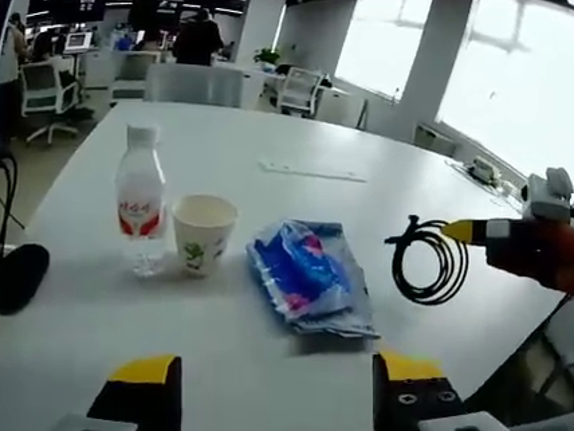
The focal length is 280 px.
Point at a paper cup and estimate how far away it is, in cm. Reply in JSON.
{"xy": [203, 234], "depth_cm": 28.8}
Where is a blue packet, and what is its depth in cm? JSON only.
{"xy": [305, 274], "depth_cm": 32.9}
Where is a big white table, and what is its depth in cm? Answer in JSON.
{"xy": [283, 384], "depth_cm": 24.8}
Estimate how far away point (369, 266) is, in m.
0.435
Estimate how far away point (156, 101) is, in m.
1.028
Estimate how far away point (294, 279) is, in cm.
32.9
